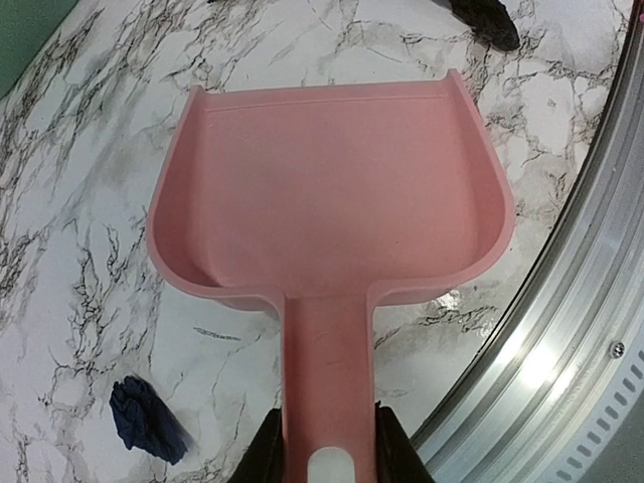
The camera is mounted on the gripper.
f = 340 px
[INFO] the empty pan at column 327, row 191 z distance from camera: 146mm
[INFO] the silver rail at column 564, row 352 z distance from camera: 160mm
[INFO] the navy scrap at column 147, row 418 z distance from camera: 168mm
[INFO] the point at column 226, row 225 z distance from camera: 143mm
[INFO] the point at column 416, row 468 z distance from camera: 62mm
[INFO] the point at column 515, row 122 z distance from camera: 166mm
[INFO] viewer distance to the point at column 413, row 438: 166mm
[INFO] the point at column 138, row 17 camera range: 195mm
